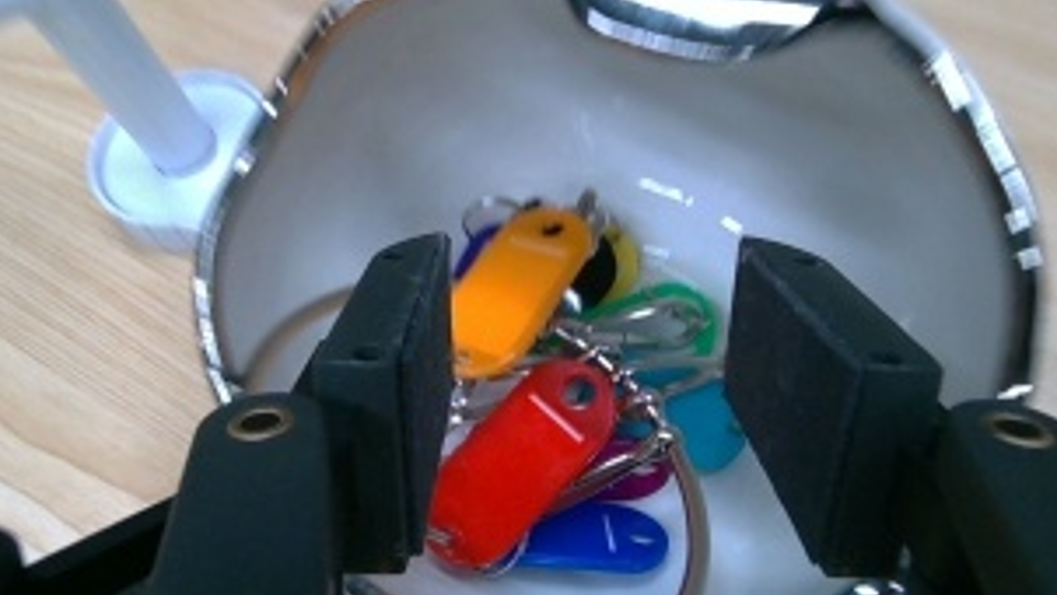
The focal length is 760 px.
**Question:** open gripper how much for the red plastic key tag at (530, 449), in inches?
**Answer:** 0.8 in

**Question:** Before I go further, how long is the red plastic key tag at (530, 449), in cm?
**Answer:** 4.7 cm

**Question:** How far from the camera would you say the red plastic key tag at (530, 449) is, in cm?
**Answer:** 14.9 cm

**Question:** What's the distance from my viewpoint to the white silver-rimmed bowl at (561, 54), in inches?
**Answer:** 6.4 in

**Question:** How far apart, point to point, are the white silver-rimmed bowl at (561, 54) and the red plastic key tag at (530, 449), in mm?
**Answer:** 83 mm

